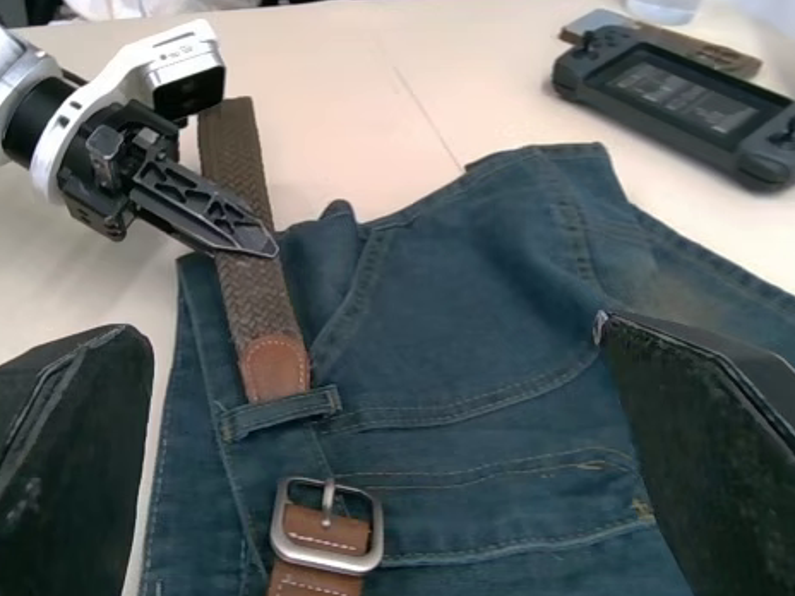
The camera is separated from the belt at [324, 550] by 244 mm.
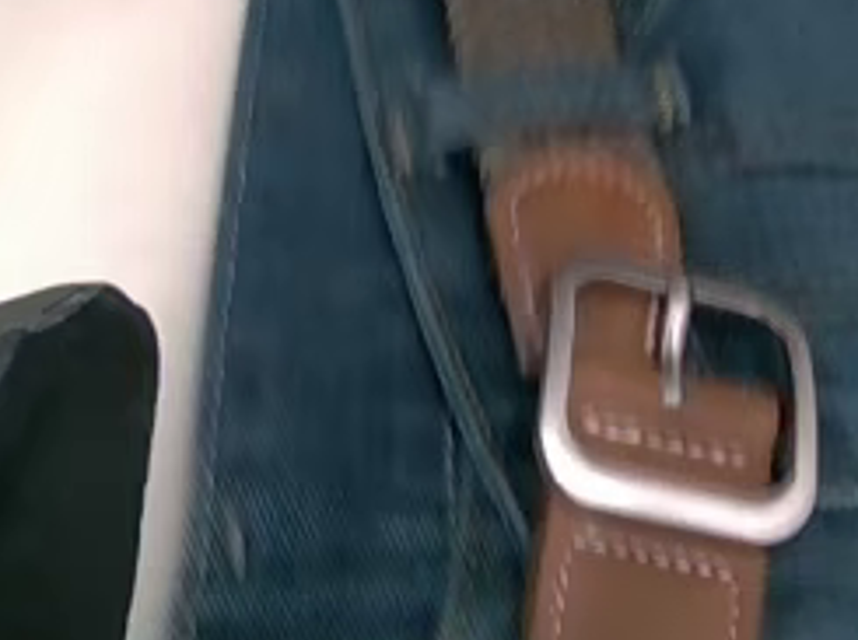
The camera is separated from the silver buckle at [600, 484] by 189 mm.
